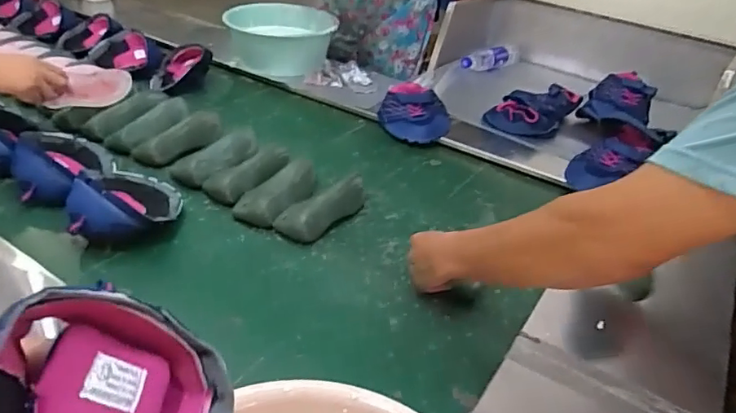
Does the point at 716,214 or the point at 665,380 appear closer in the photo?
the point at 716,214

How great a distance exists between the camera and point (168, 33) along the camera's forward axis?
1869 millimetres

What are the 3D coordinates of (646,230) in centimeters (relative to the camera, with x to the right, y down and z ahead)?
(23.1, 2.0, 44.8)

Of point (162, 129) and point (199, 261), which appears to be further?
point (162, 129)

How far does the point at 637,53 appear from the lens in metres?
1.611

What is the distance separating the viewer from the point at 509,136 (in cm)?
128.6

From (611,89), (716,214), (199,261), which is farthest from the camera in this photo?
(611,89)

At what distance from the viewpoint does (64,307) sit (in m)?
0.283

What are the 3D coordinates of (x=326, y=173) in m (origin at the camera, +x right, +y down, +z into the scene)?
(-0.084, -0.067, 1.084)

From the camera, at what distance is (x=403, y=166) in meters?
1.155

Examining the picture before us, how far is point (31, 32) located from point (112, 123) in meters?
0.781

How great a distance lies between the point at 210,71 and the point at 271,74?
17.8cm

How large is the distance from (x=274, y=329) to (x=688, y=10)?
147.7 cm

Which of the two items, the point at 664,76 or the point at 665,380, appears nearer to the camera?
the point at 665,380

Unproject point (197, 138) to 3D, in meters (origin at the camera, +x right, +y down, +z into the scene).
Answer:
(-0.344, -0.136, 1.081)

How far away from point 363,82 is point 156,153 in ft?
2.099

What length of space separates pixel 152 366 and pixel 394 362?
41.3 centimetres

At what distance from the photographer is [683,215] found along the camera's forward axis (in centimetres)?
42.8

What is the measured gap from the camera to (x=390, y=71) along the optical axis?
1.684 metres

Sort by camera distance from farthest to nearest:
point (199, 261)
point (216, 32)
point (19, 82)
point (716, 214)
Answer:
point (216, 32) → point (19, 82) → point (199, 261) → point (716, 214)

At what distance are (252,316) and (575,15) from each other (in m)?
1.427

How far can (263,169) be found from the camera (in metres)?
0.991

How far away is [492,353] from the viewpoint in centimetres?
70.7
